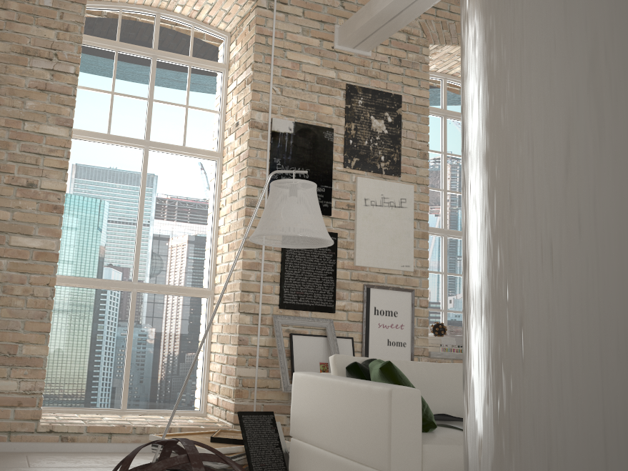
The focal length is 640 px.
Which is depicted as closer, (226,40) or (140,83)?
(140,83)

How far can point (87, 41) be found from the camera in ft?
17.6

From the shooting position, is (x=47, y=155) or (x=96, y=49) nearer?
(x=47, y=155)

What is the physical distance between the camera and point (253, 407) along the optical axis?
16.3 ft

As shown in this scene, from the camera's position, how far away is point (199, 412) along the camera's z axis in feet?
17.9

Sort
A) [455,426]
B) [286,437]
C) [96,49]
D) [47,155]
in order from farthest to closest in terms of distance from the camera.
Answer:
1. [96,49]
2. [286,437]
3. [47,155]
4. [455,426]

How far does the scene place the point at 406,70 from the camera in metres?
6.11

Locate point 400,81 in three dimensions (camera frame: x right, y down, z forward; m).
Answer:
(0.79, -1.43, 6.06)

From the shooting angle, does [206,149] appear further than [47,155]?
Yes

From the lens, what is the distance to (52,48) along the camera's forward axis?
4592mm

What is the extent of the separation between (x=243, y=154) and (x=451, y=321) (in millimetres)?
2933

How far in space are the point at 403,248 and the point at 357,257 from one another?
1.56 ft

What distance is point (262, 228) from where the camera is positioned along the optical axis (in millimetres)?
3294

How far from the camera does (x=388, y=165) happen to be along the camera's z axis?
5.86 meters

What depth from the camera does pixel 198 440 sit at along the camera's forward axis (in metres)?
4.22

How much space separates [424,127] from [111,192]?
2.93m

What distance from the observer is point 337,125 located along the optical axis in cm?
569

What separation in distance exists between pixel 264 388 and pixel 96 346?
144 cm

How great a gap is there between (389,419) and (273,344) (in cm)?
214

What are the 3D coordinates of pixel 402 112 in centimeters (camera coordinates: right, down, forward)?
(81, -113, 603)

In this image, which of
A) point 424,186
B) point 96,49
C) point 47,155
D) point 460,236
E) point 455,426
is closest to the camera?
point 455,426

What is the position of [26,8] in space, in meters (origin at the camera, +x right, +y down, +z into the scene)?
(-2.17, -1.73, 4.53)

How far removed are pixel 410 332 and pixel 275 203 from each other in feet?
9.18
